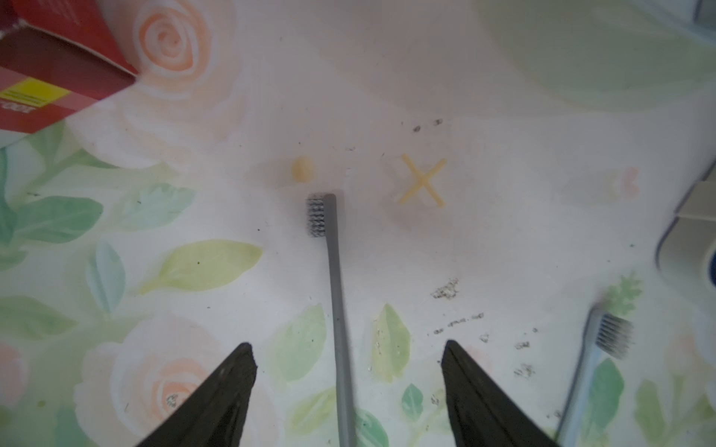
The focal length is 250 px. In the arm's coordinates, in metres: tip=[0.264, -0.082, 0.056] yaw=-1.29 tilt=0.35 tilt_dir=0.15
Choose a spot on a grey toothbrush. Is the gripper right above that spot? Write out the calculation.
Grey toothbrush: at (336, 294)
Going straight down, the gripper lands at: (346, 303)
Gap right in the image ~ -0.006 m
Gap up in the image ~ 0.005 m
Image right, in the arm's axes = (cos(yaw), sin(yaw)) = (cos(-1.29), sin(-1.29)) = (0.277, -0.961)
Image up, in the arm's axes = (-sin(yaw), cos(yaw)) = (0.961, 0.277)
Move = gap right * image right + gap up * image up = -0.006 * (0.277, -0.961) + 0.005 * (0.961, 0.277) = (0.003, 0.007) m
New position = tip + move = (0.264, -0.082) + (0.003, 0.007) = (0.267, -0.075) m
Length of the move = sqrt(0.003**2 + 0.007**2) = 0.008 m
Lined up (within 0.02 m)? 0.008 < 0.02, so yes
